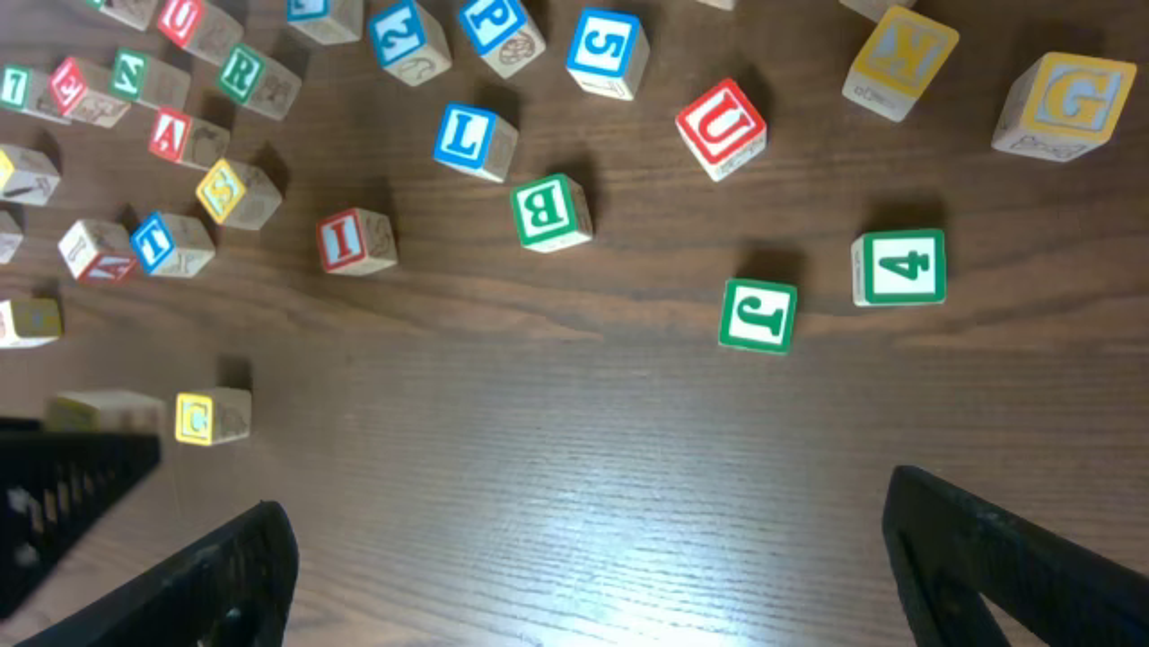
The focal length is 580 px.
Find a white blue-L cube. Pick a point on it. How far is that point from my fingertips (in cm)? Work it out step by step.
Where the fingertips would meet: at (567, 535), depth ≈ 9.5 cm
White blue-L cube: at (173, 245), depth ≈ 36.3 cm
Ahead = object depth − fingertip depth = 36.3 − 9.5 = 26.8 cm
Right of the fingertips ≈ -24.8 cm
Down from the fingertips ≈ -8.2 cm
Distance = √(ahead² + right² + down²) = √(26.8² + (-24.8)² + (-8.2)²) = 37.4 cm
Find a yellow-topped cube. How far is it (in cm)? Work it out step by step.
Pixel: (911, 44)
Edges: (868, 43), (928, 81)
Apparent size = √((928 − 868)² + (81 − 43)²) = 71 px
Real size ≈ 2.9 cm
Distance = focal length × real size / apparent size = 580 × 2.9 / 71 = 23.7 cm
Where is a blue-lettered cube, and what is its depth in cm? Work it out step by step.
Pixel: (476, 142)
Edges: (441, 131), (512, 152)
Apparent size = √((512 − 441)² + (152 − 131)²) = 74 px
Real size ≈ 3.8 cm
Distance = focal length × real size / apparent size = 580 × 3.8 / 74 = 29.8 cm
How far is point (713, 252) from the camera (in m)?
0.291
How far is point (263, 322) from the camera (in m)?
0.380
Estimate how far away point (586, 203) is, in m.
0.307
